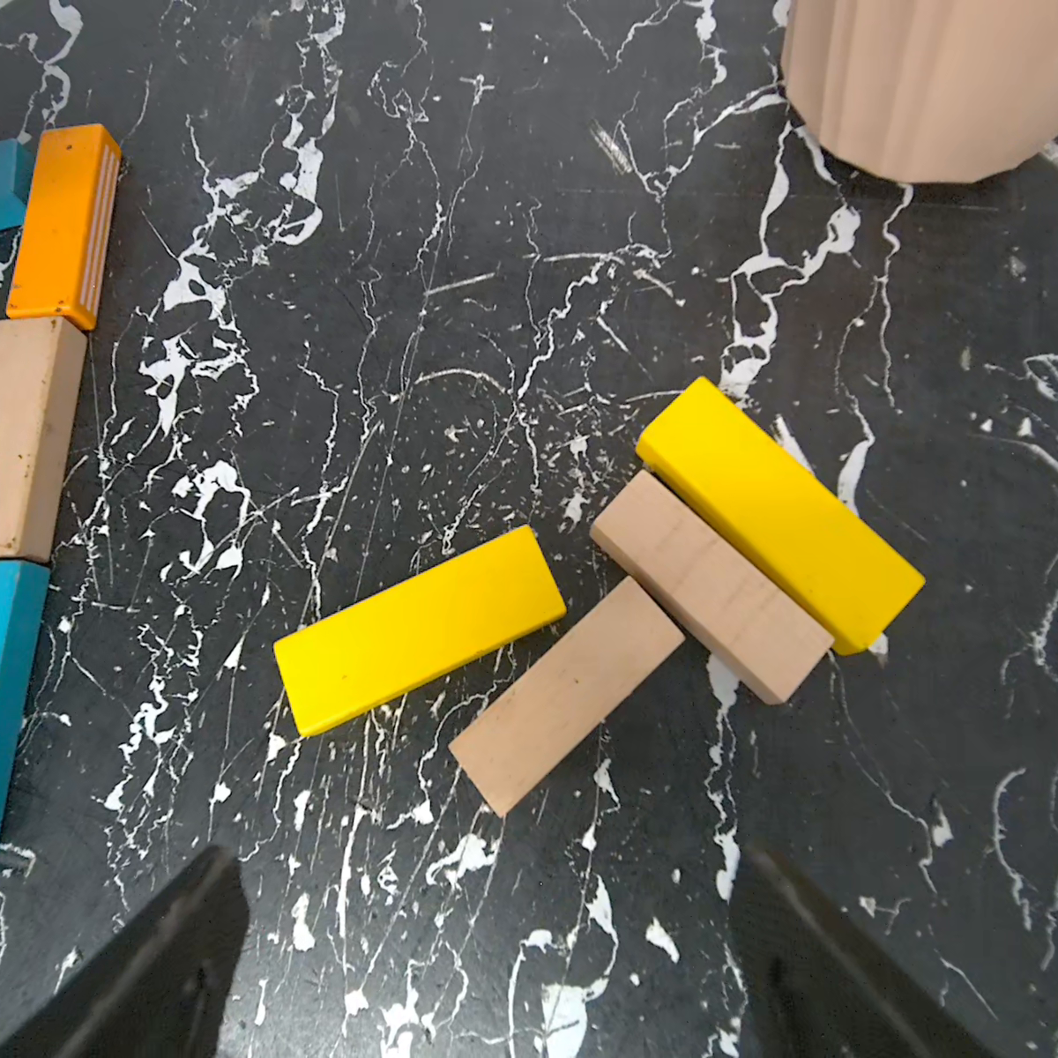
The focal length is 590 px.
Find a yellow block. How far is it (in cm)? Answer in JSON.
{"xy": [458, 611], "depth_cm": 18.9}
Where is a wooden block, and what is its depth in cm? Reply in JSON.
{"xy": [622, 637], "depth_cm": 18.4}
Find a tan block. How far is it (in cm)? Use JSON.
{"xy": [11, 472], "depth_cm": 21.4}
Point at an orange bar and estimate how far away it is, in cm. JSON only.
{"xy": [70, 207], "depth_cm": 24.4}
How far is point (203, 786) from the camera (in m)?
0.20
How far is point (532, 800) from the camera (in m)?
0.19
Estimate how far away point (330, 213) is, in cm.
25.2
